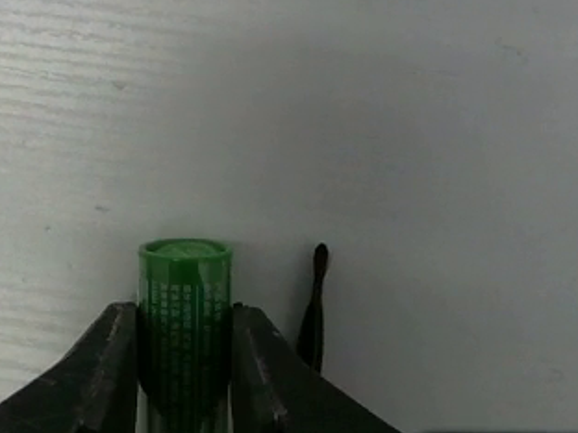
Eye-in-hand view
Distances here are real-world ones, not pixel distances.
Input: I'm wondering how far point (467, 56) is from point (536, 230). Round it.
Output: Approx. 4 centimetres
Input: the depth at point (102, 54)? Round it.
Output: Approx. 14 centimetres
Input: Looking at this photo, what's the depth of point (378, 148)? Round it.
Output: Approx. 16 centimetres
